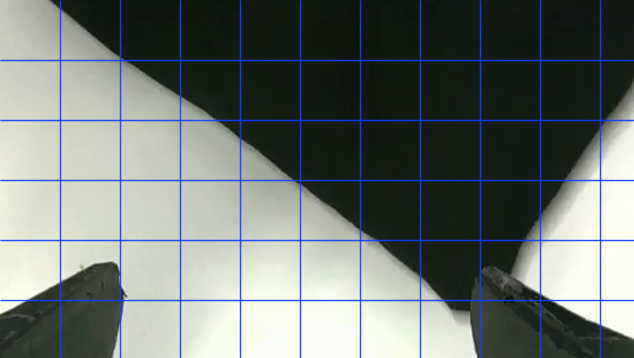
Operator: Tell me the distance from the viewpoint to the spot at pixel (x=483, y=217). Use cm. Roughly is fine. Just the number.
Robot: 33
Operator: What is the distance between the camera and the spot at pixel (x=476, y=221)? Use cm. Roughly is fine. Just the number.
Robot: 33
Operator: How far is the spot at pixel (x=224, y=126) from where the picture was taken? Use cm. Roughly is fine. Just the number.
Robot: 29
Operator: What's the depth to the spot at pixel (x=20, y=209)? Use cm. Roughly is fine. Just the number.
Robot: 26
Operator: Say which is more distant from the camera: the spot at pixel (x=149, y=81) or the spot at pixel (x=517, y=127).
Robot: spot at pixel (x=517, y=127)
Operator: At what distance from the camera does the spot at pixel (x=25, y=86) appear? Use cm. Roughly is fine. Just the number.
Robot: 26
